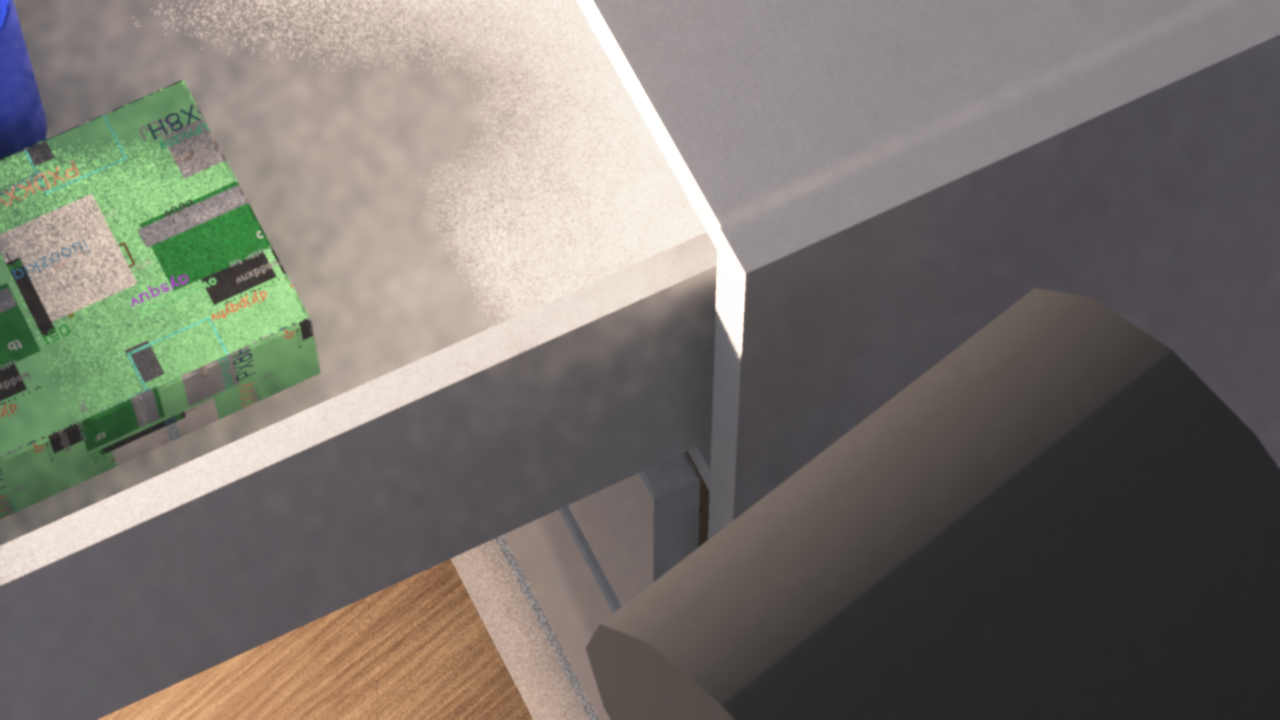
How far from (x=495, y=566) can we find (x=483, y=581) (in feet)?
0.130

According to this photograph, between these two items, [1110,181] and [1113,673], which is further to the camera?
[1110,181]

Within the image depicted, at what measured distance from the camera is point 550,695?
123.3 centimetres

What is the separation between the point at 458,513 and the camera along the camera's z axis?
897 millimetres

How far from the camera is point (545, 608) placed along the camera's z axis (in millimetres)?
1167

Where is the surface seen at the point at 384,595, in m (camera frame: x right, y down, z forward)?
(-0.084, 0.077, 1.326)

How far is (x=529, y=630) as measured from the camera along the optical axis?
1216mm

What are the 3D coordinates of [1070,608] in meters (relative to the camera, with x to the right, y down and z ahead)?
(0.077, 0.045, 0.727)

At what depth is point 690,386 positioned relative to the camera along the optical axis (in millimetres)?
897

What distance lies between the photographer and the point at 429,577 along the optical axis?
1.329 m

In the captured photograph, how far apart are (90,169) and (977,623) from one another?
11.28 inches

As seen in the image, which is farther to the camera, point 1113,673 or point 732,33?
point 732,33

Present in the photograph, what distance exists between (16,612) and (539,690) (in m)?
0.432

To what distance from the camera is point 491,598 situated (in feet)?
4.148

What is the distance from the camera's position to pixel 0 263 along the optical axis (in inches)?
35.95

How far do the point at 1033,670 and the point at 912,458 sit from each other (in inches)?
1.89

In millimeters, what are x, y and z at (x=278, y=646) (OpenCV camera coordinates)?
(-118, 93, 1319)

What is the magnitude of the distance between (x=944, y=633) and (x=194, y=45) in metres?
0.320

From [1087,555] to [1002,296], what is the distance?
0.161 m

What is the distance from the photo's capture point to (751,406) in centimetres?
87.0

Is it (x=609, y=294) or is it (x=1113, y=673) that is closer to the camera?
(x=1113, y=673)
